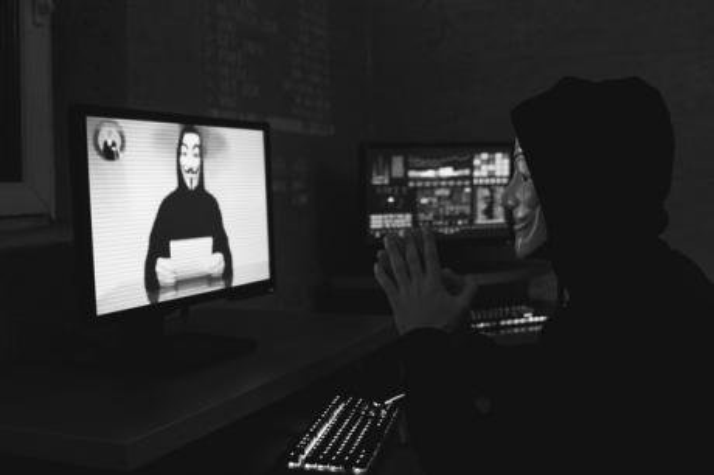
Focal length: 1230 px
sensor-to-computer monitor near (168, 210) distance = 2.63 m.
lens-to-monitor on the right near (436, 188) distance = 4.18 m.
deeper object, the keyboard near (506, 320) vs the monitor stand near (171, 346) = The keyboard.
the hood near (598, 171) z-depth = 2.39 m.
distance camera to the spot at pixel (401, 151) = 4.14 m.
